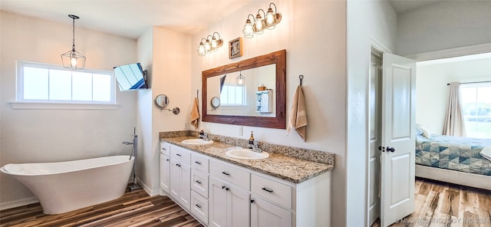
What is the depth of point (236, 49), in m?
2.629
